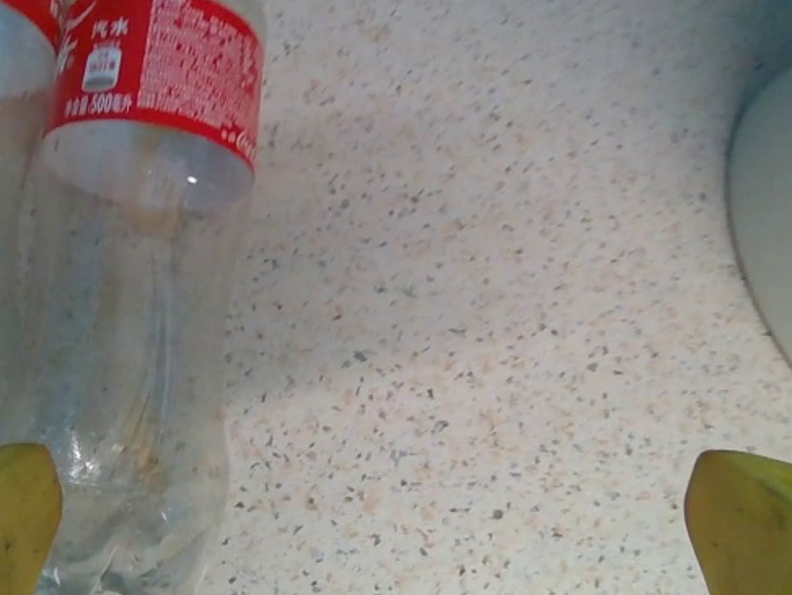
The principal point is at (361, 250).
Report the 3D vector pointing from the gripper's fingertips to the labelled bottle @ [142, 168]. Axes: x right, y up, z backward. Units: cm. (-6.3, 5.7, -8.6)
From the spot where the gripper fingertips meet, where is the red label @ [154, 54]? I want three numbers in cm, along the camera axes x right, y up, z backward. (-5.8, 8.7, -7.8)
